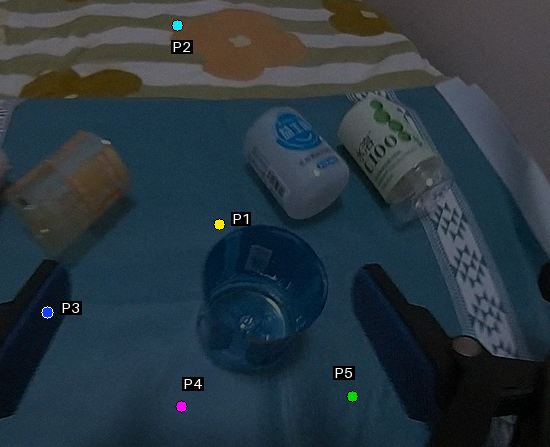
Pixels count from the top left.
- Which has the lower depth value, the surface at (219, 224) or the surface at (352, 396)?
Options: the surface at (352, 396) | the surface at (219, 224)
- the surface at (352, 396)
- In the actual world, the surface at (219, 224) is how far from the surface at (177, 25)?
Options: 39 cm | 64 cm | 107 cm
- 64 cm
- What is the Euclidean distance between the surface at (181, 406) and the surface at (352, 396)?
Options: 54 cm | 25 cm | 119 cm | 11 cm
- 11 cm
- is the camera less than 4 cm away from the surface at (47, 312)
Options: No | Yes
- No
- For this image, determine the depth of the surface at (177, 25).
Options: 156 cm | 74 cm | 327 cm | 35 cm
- 74 cm
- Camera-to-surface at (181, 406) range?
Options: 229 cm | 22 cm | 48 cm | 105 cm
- 22 cm
